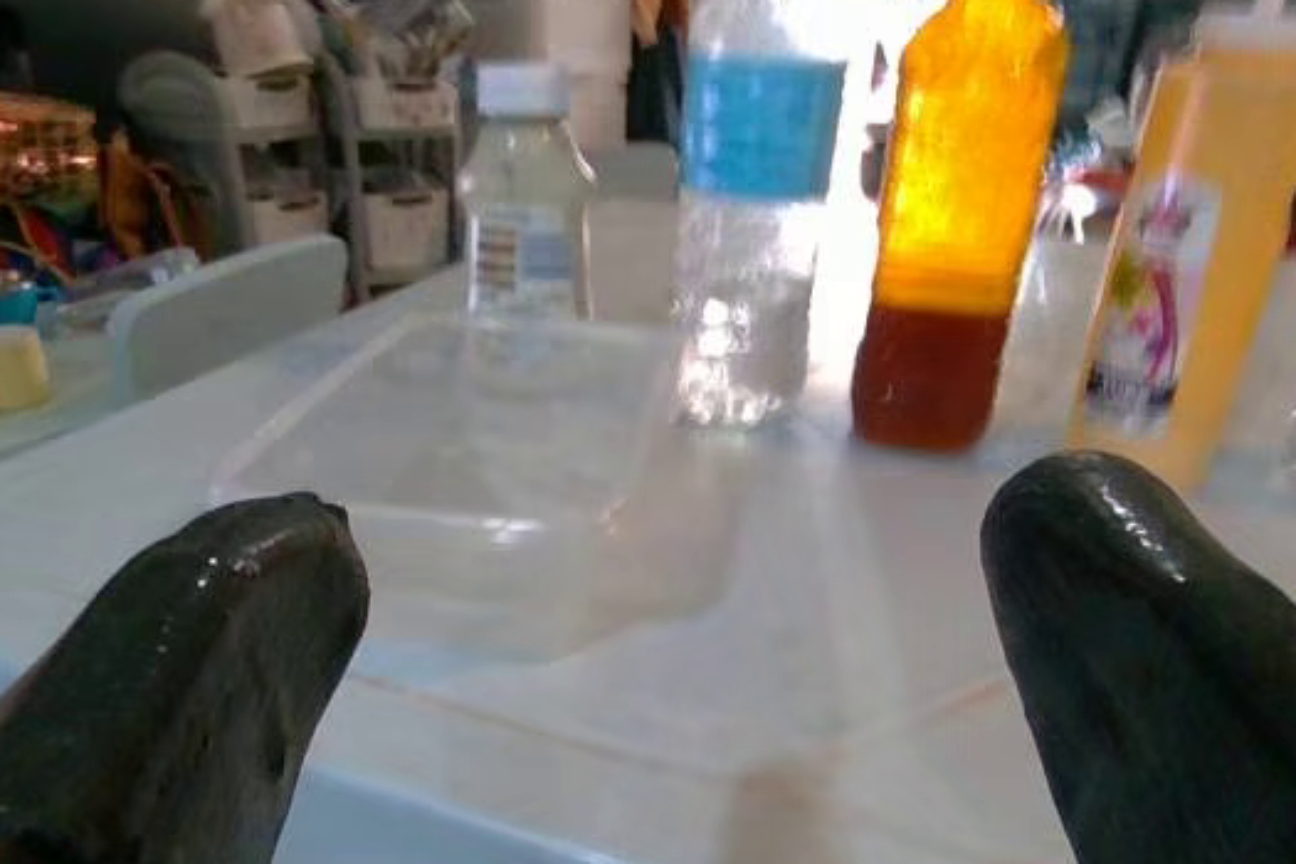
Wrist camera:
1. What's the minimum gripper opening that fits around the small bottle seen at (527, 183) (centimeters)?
5.5 cm wide.
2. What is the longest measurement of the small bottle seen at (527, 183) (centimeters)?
10.1 cm end to end.
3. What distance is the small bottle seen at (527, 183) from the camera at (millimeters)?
Depth: 406 mm.
